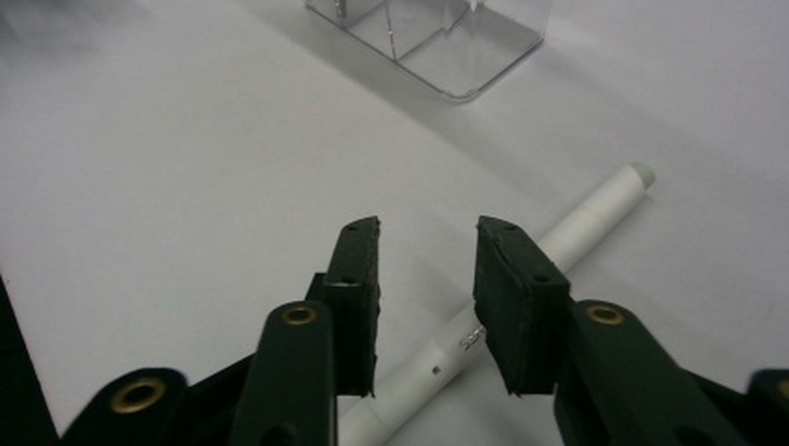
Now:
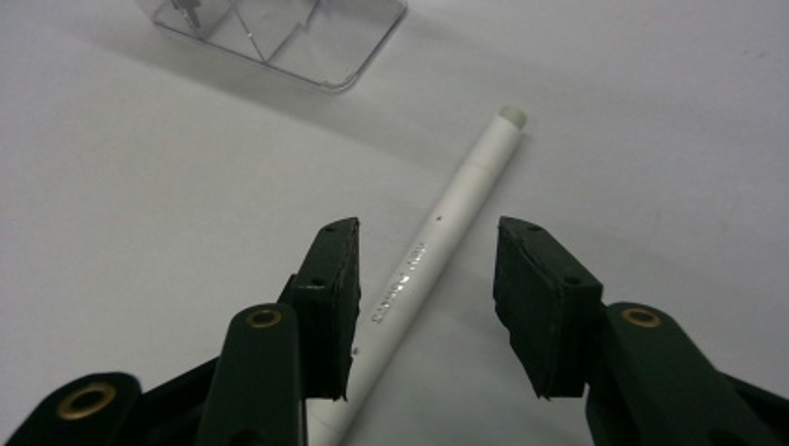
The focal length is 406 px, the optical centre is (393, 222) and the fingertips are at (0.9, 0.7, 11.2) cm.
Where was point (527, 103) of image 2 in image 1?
[649, 160]
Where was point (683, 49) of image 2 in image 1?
out of view
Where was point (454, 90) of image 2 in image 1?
[575, 129]
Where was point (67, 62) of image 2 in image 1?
[226, 24]
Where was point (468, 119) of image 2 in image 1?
[585, 162]
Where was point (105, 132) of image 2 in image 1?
[239, 90]
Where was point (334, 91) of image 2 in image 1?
[453, 101]
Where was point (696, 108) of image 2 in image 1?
out of view
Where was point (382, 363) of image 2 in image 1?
[448, 378]
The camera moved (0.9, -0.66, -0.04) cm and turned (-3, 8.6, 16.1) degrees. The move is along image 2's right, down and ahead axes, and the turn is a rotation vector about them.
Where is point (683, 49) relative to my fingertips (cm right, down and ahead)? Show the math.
Same point in image 1: out of view, so can't triangulate
Depth ≈ 15.7 cm
Right of the camera ≈ 11.4 cm
Down from the camera ≈ -6.8 cm
From the fingertips = (right, down, depth) − fingertips = (11.4, -6.8, 15.7) − (0.9, 0.7, 11.2) = (10.5, -7.5, 4.5) cm
Between the fingers? no
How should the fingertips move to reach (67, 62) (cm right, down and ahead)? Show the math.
Same point in image 1: (226, 24)
Lens distortion: small
With the camera's turn undone = (226, 24) rotated by (3, -8.6, -16.1) degrees = (85, 48)
Disparity in x = 85 − 67 = 18 px
Pixels from centre = 85 − 393 = -308 px
Depth = (focal length × move right − pixels from centre × move ahead) ÷ disparity = (406 × 0.9 − (-308) × (-0.04)) ÷ 18 = (365.4 − 12.32) ÷ 18 = 353.08 ÷ 18 = 19.6 cm
Right of the camera ≈ -15.9 cm
Down from the camera ≈ -7.8 cm
From the fingertips = (right, down, depth) − fingertips = (-15.9, -7.8, 19.6) − (0.9, 0.7, 11.2) = (-16.8, -8.5, 8.4) cm
Between the fingers? no
